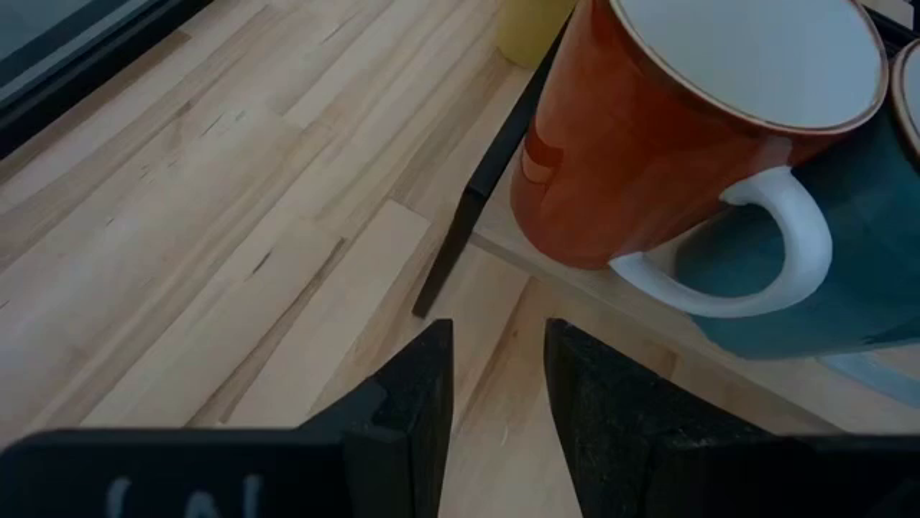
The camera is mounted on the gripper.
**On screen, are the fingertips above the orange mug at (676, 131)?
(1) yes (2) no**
(2)

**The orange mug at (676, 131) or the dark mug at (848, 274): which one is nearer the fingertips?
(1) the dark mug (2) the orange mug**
(2)

